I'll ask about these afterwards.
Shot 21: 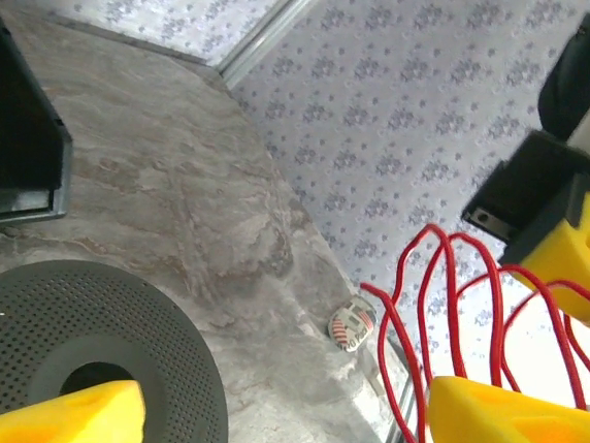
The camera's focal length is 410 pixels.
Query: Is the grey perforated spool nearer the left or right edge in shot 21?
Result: left
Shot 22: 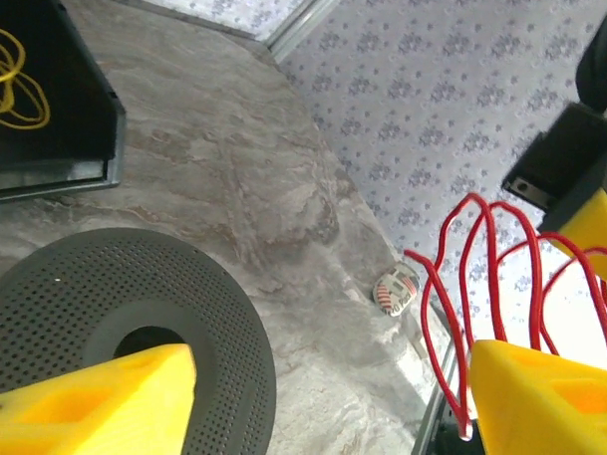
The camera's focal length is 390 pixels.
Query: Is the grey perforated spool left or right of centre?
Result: left
